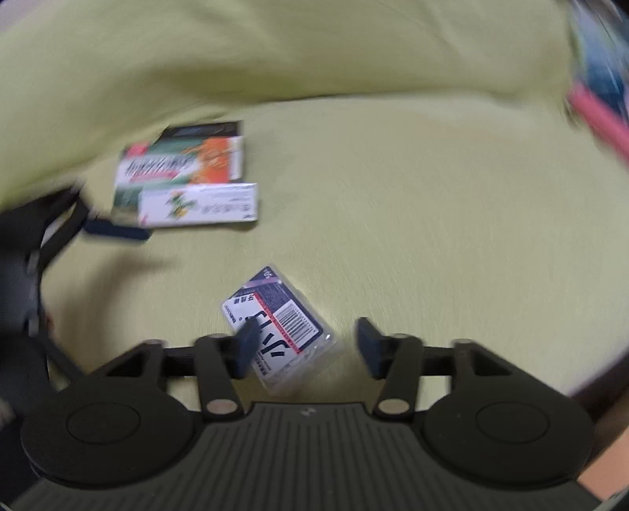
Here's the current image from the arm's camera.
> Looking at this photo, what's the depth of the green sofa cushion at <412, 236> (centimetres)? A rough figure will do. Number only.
25
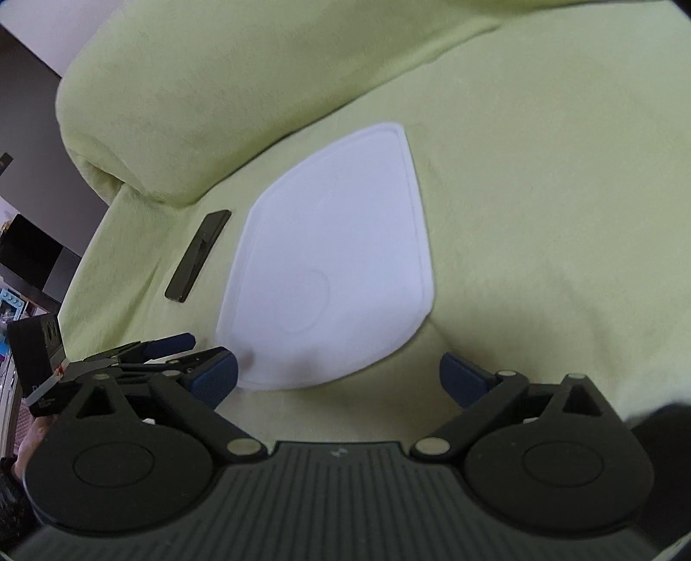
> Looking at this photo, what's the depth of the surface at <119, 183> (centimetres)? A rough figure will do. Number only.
59
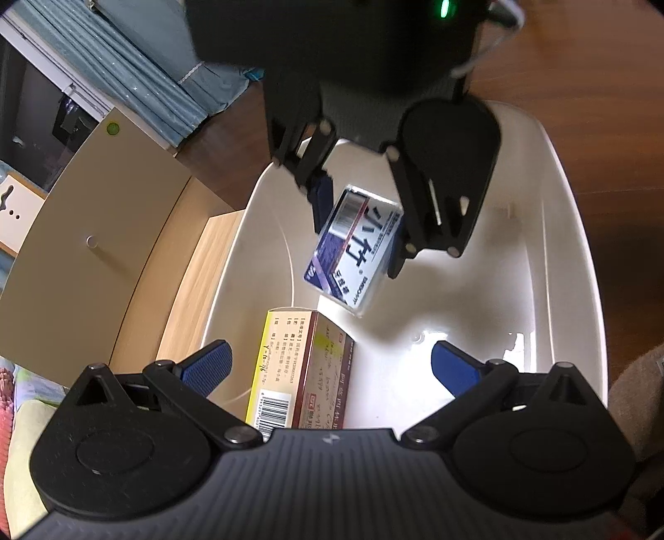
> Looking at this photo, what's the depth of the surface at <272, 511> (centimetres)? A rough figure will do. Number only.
4
